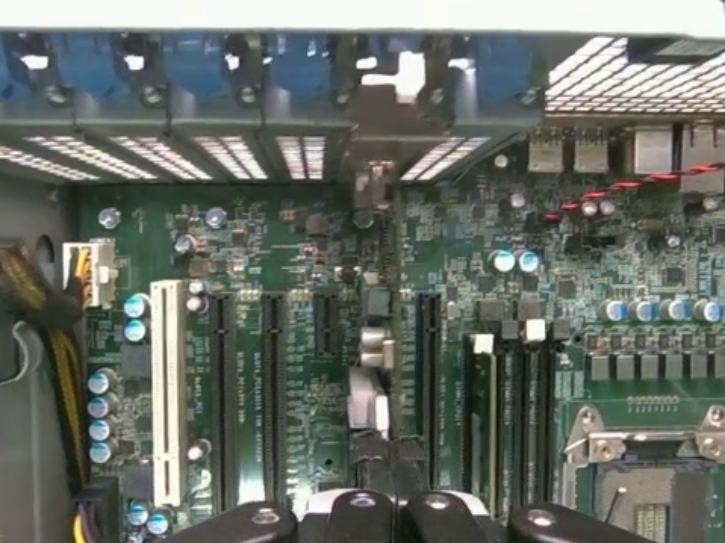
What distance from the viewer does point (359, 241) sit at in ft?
0.786

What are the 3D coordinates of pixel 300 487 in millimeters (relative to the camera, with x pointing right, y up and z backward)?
(-25, -87, -239)

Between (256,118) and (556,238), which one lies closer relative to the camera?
(256,118)

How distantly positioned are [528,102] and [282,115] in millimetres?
54

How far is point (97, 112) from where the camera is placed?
0.412ft

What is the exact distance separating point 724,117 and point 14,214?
9.67 inches

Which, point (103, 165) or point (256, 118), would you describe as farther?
point (103, 165)

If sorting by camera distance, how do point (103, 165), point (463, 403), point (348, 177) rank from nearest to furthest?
1. point (103, 165)
2. point (348, 177)
3. point (463, 403)

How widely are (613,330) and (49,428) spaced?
225 millimetres

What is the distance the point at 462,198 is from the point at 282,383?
103 millimetres

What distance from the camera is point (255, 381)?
23.7 centimetres

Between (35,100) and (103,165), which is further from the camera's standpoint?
(103,165)

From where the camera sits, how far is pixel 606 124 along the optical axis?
217 mm

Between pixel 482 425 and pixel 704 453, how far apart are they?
0.094 meters

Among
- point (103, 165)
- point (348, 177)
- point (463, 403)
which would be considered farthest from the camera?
point (463, 403)

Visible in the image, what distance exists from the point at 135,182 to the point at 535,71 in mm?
160

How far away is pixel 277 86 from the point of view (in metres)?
0.127

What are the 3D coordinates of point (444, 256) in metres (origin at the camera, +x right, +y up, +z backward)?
(0.033, 0.006, -0.242)

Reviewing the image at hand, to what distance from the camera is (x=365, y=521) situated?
0.331 feet

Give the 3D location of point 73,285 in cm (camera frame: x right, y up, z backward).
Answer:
(-9.4, -0.4, -19.1)

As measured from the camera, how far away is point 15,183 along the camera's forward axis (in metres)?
0.193

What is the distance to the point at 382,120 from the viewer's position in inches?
5.24

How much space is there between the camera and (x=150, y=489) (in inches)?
9.10
